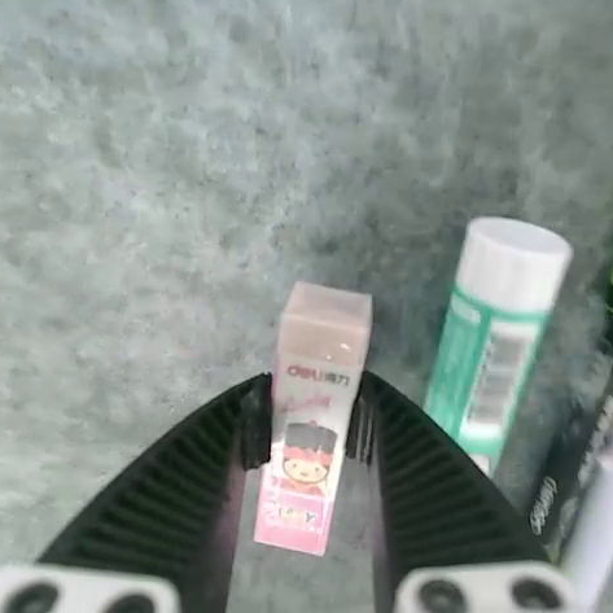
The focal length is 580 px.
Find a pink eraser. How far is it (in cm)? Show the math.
Position in the image: (324, 329)
Edges: (272, 411), (348, 426)
Size in pixels = sqrt((348 - 272)**2 + (426 - 411)**2) = 77 px
True size ~ 1.6 cm
Depth = focal length * true size / size in pixels = 580 * 1.6 / 77 = 12.1 cm
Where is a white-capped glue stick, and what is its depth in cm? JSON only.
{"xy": [502, 329], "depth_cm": 11.7}
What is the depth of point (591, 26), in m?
0.11
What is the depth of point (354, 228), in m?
0.13
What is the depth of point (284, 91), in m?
0.12
